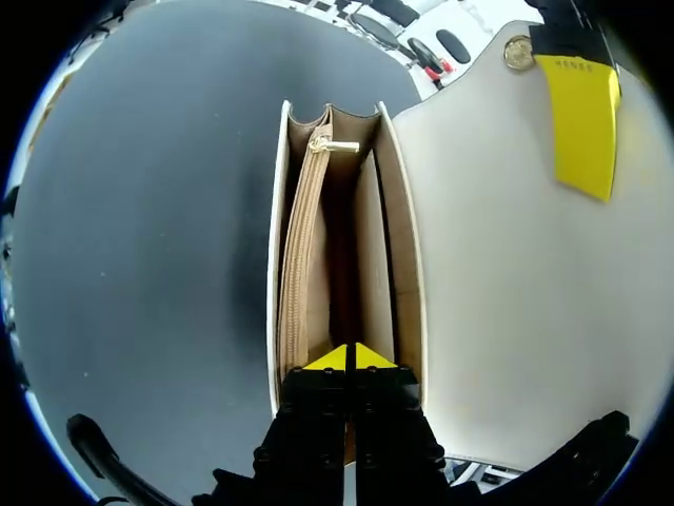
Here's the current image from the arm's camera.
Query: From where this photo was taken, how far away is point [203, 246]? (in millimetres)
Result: roughly 157 mm
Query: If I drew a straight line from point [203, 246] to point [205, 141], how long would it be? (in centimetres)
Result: roughly 10.2 cm
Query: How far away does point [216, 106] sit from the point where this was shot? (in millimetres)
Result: roughly 160 mm
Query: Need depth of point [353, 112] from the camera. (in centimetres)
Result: roughly 27.3 cm
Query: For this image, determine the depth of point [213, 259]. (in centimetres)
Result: roughly 16.1 cm
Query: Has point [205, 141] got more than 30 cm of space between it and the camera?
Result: no
